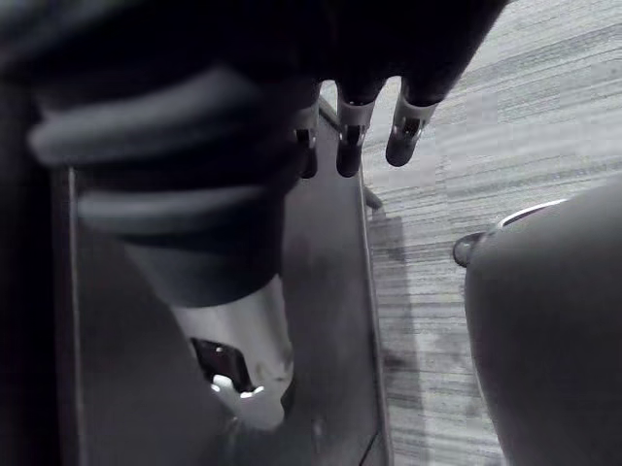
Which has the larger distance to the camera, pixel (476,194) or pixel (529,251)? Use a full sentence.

Of pixel (476,194) and pixel (529,251), the one with the larger depth is pixel (476,194).

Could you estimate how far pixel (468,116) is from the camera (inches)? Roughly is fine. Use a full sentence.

Looking through the camera, pixel (468,116) is about 24 in away.

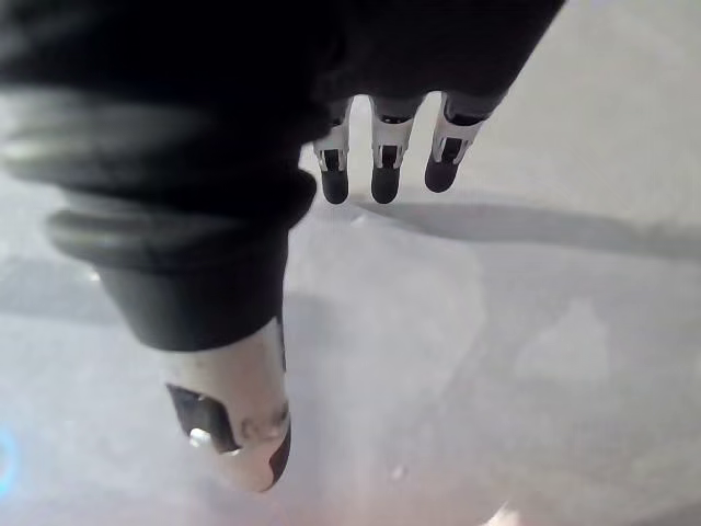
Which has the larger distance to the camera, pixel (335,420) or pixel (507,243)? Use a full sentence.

Of pixel (335,420) and pixel (507,243), the one with the larger depth is pixel (507,243).

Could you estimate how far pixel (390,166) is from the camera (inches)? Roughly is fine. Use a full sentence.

Looking through the camera, pixel (390,166) is about 6 in away.

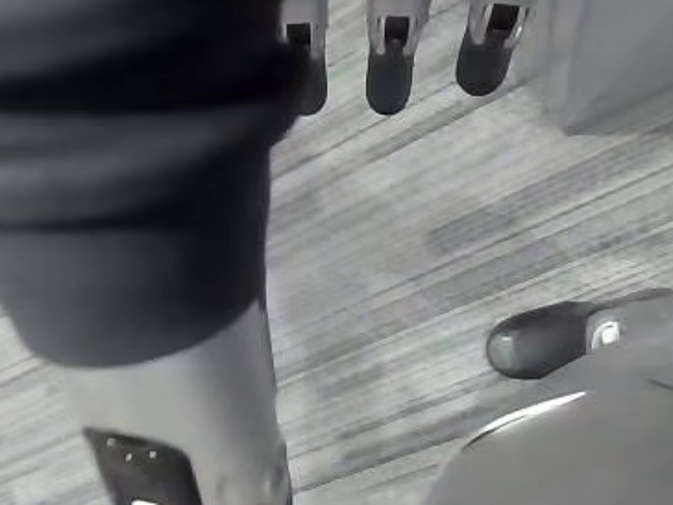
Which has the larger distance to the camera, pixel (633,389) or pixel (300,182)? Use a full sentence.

Of pixel (633,389) and pixel (300,182), the one with the larger depth is pixel (300,182).

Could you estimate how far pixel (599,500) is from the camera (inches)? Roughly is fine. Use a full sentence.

Looking through the camera, pixel (599,500) is about 7 in away.

